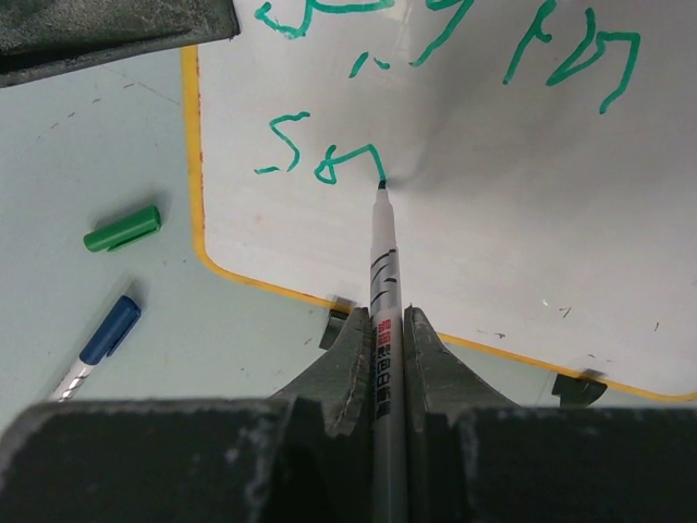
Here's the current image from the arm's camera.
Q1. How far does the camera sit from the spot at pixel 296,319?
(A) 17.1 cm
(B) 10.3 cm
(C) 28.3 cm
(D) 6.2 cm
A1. C

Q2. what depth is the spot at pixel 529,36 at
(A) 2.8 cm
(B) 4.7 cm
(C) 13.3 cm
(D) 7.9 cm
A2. C

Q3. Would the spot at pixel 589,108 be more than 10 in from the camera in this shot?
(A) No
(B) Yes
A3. A

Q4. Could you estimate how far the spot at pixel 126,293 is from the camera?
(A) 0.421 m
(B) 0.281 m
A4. B

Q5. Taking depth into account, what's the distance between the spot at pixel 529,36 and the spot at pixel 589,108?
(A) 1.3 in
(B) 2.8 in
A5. A

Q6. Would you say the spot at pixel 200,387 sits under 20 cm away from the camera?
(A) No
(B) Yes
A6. A

